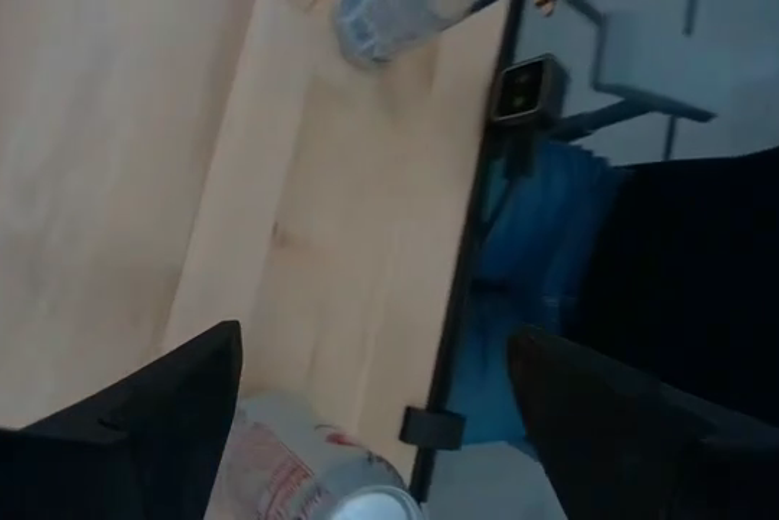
Prompt: fingertip offset to the silver can at x=300, y=474 in gripper frame?
Response: 2.8 cm to the left, 10.2 cm down and 6.5 cm forward from the fingertips.

Prompt: Estimate the distance between the camera and the blue-topped can at x=381, y=26.
Response: Around 27.1 cm.

